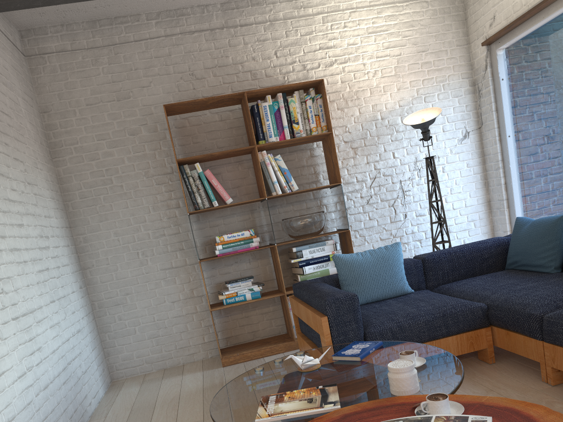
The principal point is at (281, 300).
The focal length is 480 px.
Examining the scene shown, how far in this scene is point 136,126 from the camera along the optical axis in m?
4.13

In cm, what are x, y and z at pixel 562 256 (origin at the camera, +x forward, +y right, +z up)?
(321, 188, 29)

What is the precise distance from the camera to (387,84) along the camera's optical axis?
14.6ft

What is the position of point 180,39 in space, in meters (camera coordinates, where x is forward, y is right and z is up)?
(4.10, -0.86, 2.23)

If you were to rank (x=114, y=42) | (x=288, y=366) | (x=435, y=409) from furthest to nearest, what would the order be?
(x=114, y=42)
(x=288, y=366)
(x=435, y=409)

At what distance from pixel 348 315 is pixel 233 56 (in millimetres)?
2750

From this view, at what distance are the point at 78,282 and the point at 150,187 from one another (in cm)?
102

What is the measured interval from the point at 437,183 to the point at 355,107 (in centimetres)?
103

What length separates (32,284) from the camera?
295 centimetres

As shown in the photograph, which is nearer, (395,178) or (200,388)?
(200,388)

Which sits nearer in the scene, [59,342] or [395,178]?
[59,342]

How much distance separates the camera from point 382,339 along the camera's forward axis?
9.25ft

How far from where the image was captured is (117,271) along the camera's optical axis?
4258 mm

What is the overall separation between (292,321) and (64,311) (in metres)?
1.83

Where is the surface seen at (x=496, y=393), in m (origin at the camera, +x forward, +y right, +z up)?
(2.56, 1.15, -0.50)

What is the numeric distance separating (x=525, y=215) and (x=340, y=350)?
3.00 metres

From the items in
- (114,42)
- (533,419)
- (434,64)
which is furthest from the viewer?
(434,64)

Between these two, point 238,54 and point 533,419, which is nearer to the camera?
point 533,419

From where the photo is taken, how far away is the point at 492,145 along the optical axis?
14.8 ft

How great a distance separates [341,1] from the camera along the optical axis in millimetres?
4272

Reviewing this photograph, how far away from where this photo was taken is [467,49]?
4519 mm

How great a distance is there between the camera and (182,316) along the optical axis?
4400 mm

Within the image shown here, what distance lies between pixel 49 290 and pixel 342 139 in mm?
2823
